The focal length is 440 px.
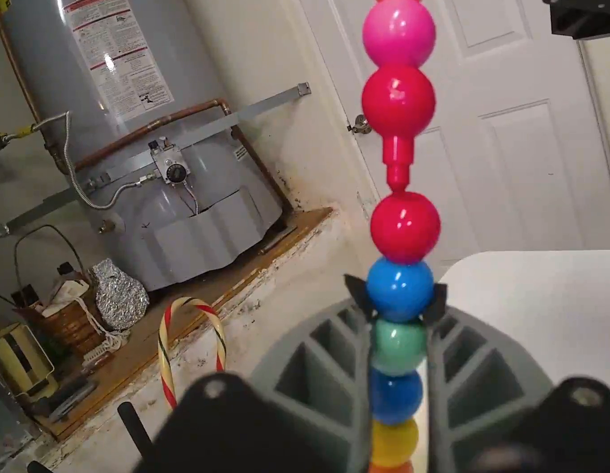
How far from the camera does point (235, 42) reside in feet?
5.195

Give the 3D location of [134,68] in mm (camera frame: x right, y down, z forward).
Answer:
(-527, -498, 1329)

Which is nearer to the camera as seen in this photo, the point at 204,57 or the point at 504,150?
the point at 504,150

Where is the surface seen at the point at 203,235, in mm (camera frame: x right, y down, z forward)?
(-311, 0, 1391)

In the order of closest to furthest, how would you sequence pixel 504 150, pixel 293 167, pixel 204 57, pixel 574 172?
1. pixel 574 172
2. pixel 504 150
3. pixel 204 57
4. pixel 293 167

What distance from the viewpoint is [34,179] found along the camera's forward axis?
5.412 ft

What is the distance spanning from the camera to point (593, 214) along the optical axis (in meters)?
1.128

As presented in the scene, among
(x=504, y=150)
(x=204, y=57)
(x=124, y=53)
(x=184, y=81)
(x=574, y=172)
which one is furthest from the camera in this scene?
(x=204, y=57)

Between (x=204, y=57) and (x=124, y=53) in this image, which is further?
(x=204, y=57)

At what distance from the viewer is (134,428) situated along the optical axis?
0.858m

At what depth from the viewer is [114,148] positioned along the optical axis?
133.9 centimetres

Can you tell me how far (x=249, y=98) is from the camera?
1676 mm

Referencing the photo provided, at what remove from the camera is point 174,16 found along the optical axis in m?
1.423

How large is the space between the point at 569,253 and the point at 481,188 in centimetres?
89.8

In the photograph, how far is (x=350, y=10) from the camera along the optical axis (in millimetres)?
1290

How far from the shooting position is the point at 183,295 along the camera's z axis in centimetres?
150.0

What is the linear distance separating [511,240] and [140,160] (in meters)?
1.193

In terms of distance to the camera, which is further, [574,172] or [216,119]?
[216,119]

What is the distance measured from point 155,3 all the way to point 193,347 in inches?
41.55

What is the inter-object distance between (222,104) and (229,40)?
320 millimetres

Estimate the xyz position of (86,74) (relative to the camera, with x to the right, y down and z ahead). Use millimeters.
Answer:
(-659, -466, 1301)

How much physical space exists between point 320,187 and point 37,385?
1098mm

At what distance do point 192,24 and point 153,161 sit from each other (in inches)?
22.32
